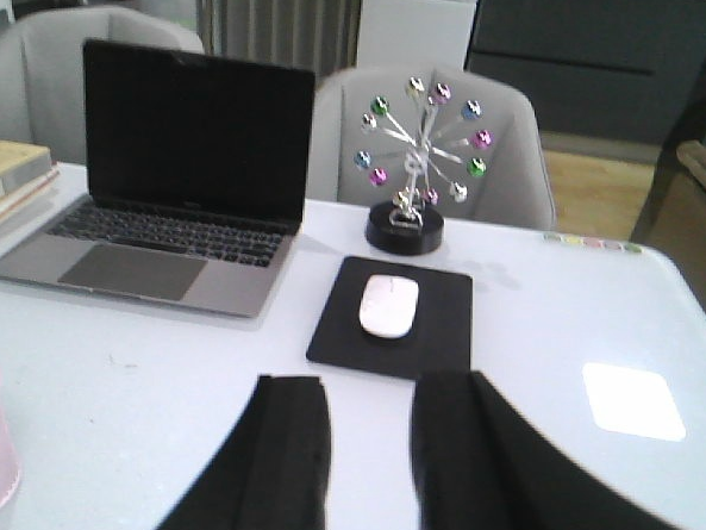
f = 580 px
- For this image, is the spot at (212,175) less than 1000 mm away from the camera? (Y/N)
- Y
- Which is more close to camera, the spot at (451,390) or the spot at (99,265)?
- The spot at (451,390)
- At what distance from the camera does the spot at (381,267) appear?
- Approx. 729 mm
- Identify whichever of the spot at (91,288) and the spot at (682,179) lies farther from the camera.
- The spot at (682,179)
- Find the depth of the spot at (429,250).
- Approx. 769 mm
